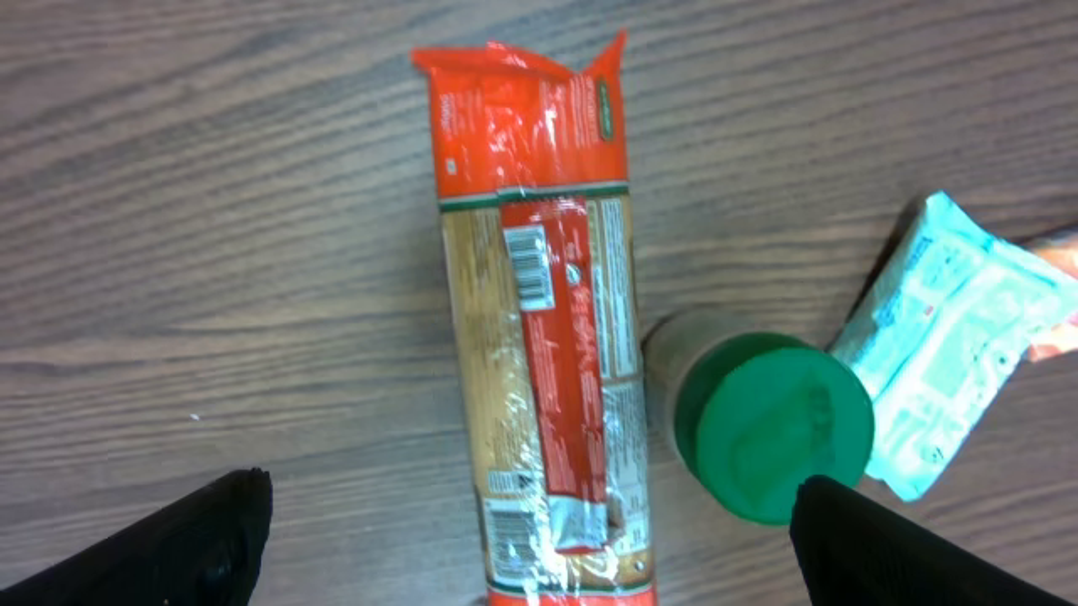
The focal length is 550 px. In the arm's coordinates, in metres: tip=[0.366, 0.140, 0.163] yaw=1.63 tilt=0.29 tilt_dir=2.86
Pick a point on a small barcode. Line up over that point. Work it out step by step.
Small barcode: at (526, 238)
Spot straight below the gripper: (502, 335)
Error right in the picture ≈ 0.008 m
Error up in the picture ≈ 0.041 m
Picture right, in the arm's axes = (cos(yaw), sin(yaw)) = (cos(1.63), sin(1.63)) = (-0.059, 0.998)
Picture up, in the arm's axes = (-sin(yaw), cos(yaw)) = (-0.998, -0.059)
Move = error right * picture right + error up * picture up = 0.008 * (-0.059, 0.998) + 0.041 * (-0.998, -0.059) = (-0.041, 0.006) m
New position = tip + move = (0.366, 0.140) + (-0.041, 0.006) = (0.325, 0.146) m
Distance to move = sqrt((-0.041)^2 + 0.006^2) = 0.041 m
Lined up to begin with (within 0.02 m)? 0.041 >= 0.02, so no
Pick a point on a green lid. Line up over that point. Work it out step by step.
Green lid: at (784, 421)
Spot straight below the gripper: (502, 335)
Error right in the picture ≈ 0.095 m
Error up in the picture ≈ -0.021 m
Picture right, in the arm's axes = (cos(yaw), sin(yaw)) = (cos(1.63), sin(1.63)) = (-0.059, 0.998)
Picture up, in the arm's axes = (-sin(yaw), cos(yaw)) = (-0.998, -0.059)
Move = error right * picture right + error up * picture up = 0.095 * (-0.059, 0.998) + (-0.021) * (-0.998, -0.059) = (0.015, 0.096) m
New position = tip + move = (0.366, 0.140) + (0.015, 0.096) = (0.381, 0.236) m
Distance to move = sqrt(0.015^2 + 0.096^2) = 0.097 m
Lined up to begin with (within 0.02 m)? 0.097 >= 0.02, so no
